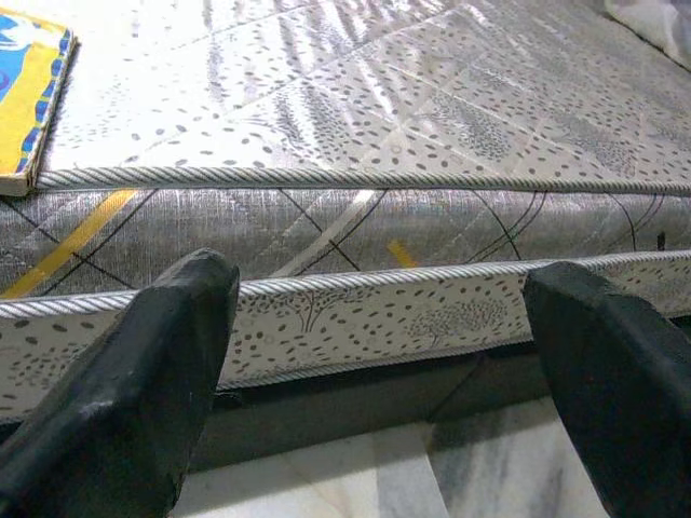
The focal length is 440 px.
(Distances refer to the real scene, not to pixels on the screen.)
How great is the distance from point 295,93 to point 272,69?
0.136ft

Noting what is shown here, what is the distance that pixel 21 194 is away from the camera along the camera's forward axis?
8.62 inches

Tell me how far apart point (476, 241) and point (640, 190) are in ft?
0.605

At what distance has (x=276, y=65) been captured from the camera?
38.4 cm

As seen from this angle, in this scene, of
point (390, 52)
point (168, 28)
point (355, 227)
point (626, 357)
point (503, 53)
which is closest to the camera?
point (626, 357)

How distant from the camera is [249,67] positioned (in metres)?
0.372

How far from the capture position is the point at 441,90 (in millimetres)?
432

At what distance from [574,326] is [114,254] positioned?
23.9 cm

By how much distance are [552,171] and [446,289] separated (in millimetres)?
142

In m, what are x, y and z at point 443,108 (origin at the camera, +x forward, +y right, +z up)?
(0.405, 0.090, 0.136)

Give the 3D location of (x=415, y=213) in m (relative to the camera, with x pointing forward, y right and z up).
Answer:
(0.310, 0.049, 0.029)

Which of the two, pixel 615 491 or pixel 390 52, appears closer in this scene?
pixel 615 491

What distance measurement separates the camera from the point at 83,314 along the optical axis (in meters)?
0.259

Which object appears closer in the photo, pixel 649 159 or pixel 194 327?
pixel 194 327

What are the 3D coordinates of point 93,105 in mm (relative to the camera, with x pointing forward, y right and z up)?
(284, -164, 98)

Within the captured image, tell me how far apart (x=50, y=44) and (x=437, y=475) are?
657mm

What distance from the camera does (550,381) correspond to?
93 mm

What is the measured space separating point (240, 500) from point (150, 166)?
0.447 metres

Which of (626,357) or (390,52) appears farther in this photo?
(390,52)

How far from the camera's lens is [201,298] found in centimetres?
7.6

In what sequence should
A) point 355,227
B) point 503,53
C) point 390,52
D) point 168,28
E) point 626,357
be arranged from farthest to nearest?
point 503,53 → point 390,52 → point 168,28 → point 355,227 → point 626,357

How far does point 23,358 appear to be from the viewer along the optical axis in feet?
0.892

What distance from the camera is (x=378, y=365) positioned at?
0.447m
